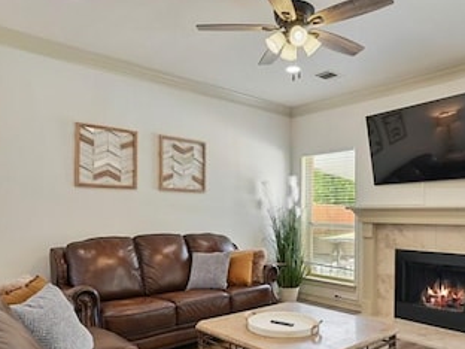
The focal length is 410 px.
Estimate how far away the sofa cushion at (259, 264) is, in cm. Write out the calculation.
Edges: (259, 248), (258, 284)
Physical size ≈ 36.3 cm
Size in the image = √((259 − 258)² + (284 − 248)²) = 36 px
Depth = focal length × physical size / size in the image = 410 × 36.3 / 36 = 413.4 cm
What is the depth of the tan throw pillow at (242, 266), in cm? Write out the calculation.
Edges: (241, 250), (241, 286)
Physical size ≈ 36.6 cm
Size in the image = 286 − 250 = 36 px
Depth = focal length × physical size / size in the image = 410 × 36.6 / 36 = 416.8 cm
